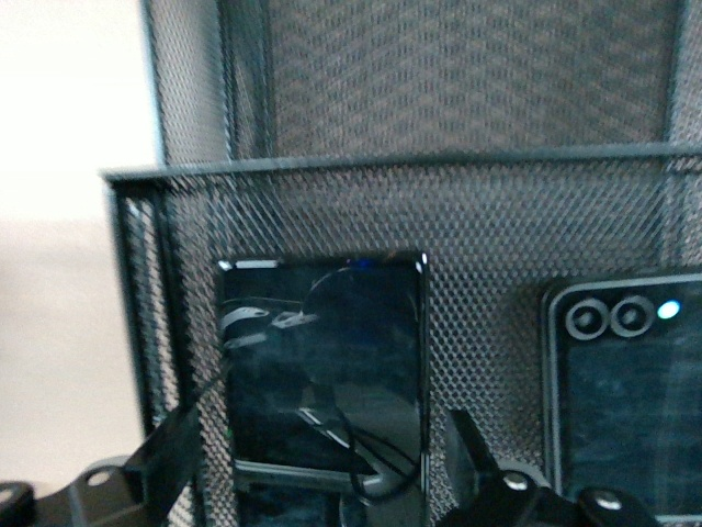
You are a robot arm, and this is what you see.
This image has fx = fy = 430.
Judging by the photo, is the long slim black slab at pixel <320, 362> more to the left or more to the right than the small black flip phone at pixel <627, 384>? -> left
Which way in the image should the gripper move, vertically, to back off from the small black flip phone at pixel <627, 384>? Reply with up or down. -> down
